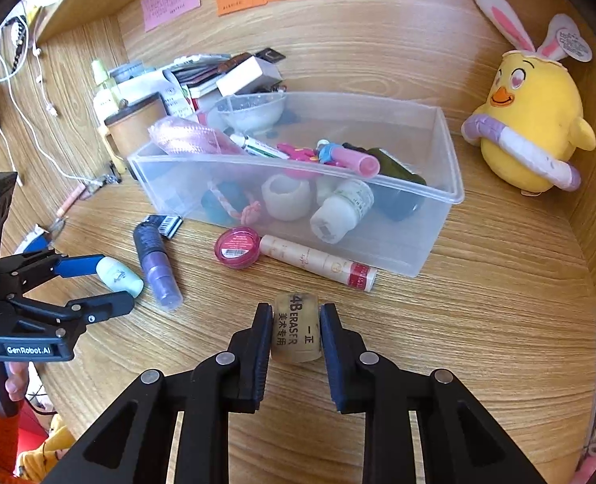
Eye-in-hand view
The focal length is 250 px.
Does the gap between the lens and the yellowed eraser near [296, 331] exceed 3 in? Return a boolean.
True
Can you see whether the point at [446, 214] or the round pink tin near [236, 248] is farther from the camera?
The round pink tin near [236, 248].
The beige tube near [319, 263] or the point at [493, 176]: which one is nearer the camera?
The beige tube near [319, 263].
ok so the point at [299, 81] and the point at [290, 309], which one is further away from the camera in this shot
The point at [299, 81].
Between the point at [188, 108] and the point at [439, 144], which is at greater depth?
The point at [188, 108].
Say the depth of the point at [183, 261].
7.5 in.
